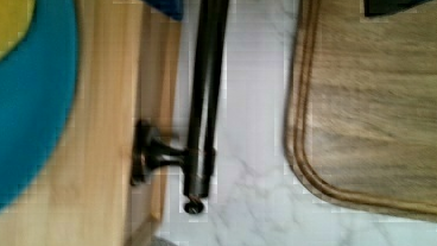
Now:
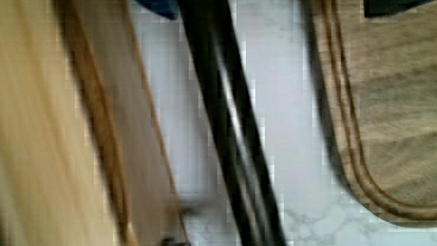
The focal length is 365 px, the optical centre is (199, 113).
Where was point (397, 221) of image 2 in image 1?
[313, 191]
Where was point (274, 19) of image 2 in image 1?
[275, 26]
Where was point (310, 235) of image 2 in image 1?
[252, 185]
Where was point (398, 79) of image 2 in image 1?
[343, 90]
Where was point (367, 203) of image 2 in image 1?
[296, 170]
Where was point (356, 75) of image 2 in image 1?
[316, 78]
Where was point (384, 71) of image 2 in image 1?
[335, 82]
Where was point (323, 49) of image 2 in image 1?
[299, 52]
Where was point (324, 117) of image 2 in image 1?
[288, 103]
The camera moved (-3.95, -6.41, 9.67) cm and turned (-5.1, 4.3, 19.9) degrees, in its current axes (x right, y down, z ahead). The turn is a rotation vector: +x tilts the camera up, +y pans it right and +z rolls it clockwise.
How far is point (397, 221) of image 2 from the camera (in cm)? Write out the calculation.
Same point in image 1: (313, 191)
Lens distortion: small
Corrected for the turn = (313, 191) rotated by (5.1, -4.3, -19.9) degrees = (297, 120)
Shift in y = 120 − 221 = -101 px
Pixels from centre = 120 − 113 = 7 px
Depth = (focal length × move down − pixels from centre × move ahead) / shift = (365 × (-6.41) − 7 × 9.67) / (-101) = (-2339.65 − 67.69) / (-101) = -2407.34 / (-101) = 23.8 cm
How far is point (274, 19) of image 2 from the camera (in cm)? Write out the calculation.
Same point in image 1: (275, 26)
Lens distortion: small
Corrected for the turn = (275, 26) rotated by (5.1, -4.3, -19.9) degrees = (209, -24)
Shift in x = 209 − 274 = -65 px
Pixels from centre = 209 − 199 = 10 px
Depth = (focal length × move right − pixels from centre × move ahead) / shift = (365 × (-3.95) − 10 × 9.67) / (-65) = (-1441.75 − 96.7) / (-65) = -1538.45 / (-65) = 23.7 cm
